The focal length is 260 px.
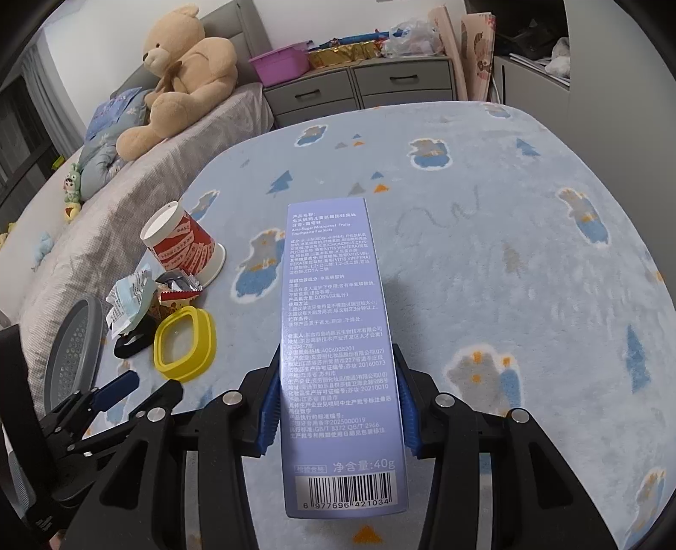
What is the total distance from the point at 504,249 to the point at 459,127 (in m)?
0.25

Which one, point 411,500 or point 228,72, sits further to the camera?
point 228,72

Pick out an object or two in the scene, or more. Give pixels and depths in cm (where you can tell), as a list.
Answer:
- long purple toothpaste box (334, 322): 10.2 cm
- blue patterned blanket (530, 271): 16.5 cm
- big teddy bear (181, 78)

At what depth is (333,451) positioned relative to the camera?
0.244ft

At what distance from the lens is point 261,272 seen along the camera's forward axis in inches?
9.40

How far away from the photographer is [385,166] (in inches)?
11.64

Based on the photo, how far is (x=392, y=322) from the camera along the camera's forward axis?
0.17 meters

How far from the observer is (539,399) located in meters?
0.11

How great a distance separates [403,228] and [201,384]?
21.9 cm

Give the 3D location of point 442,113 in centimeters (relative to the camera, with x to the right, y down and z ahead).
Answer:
(18.2, -28.7, 37.3)

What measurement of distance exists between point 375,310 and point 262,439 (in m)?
0.06

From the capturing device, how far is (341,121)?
433 mm

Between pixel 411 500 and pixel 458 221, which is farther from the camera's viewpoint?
pixel 458 221

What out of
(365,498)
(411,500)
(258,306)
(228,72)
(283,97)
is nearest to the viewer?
(365,498)

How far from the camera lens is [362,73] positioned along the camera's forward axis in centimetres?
95.1

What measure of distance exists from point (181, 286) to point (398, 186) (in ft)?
0.80

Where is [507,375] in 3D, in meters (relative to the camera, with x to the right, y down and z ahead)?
(0.105, 0.061, 0.129)

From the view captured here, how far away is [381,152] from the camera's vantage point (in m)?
0.32
